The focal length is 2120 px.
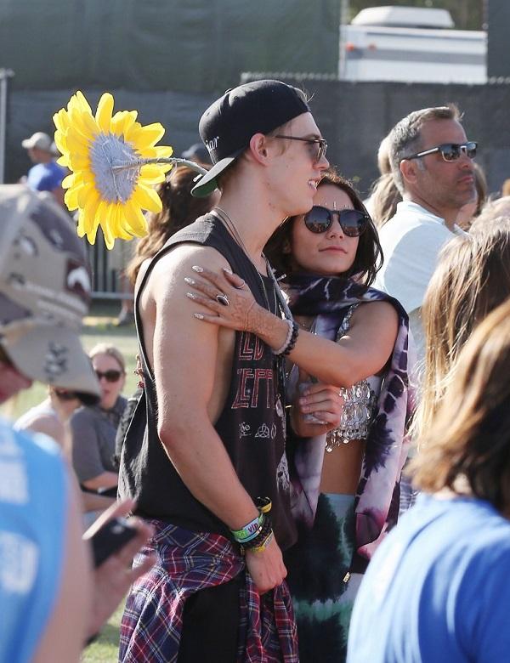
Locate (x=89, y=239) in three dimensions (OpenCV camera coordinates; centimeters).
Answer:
(-46, -26, 587)

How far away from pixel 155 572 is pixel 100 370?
19.0 feet

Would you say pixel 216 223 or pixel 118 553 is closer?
pixel 118 553

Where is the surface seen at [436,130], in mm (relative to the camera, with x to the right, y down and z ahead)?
(731, -810, 8523)

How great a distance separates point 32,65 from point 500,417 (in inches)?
1036

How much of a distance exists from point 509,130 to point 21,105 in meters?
8.61

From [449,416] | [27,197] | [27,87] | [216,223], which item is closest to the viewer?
[27,197]

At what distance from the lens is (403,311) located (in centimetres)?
607

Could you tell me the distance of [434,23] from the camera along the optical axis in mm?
30752

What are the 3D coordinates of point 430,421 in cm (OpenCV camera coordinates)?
(38, 19, 453)

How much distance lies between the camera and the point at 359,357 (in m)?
5.69

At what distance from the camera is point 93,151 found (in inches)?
236

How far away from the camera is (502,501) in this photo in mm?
3108

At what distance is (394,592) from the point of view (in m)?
3.14

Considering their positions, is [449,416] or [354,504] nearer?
[449,416]

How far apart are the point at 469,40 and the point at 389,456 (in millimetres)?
23461

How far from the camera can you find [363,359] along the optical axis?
5704 millimetres

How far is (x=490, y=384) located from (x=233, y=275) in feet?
6.78

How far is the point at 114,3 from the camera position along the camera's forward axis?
28073 millimetres

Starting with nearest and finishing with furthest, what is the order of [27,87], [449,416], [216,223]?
[449,416]
[216,223]
[27,87]

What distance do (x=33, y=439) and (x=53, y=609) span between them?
0.24 metres

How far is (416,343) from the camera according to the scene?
7406mm

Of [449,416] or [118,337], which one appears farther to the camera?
[118,337]
